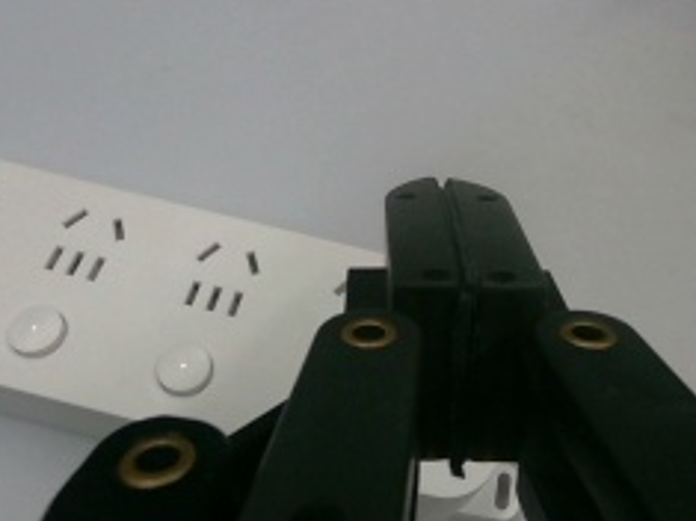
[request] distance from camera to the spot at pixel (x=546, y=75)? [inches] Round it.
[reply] That's 11 inches.
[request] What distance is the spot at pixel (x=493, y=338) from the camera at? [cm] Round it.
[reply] 8 centimetres.
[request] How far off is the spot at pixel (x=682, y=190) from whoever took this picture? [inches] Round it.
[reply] Roughly 10 inches from the viewpoint.
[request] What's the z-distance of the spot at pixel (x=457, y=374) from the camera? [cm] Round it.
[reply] I'd say 8 centimetres.
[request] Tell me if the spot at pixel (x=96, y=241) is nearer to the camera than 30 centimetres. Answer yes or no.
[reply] yes
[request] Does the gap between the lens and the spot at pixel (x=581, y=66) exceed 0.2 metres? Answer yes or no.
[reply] yes
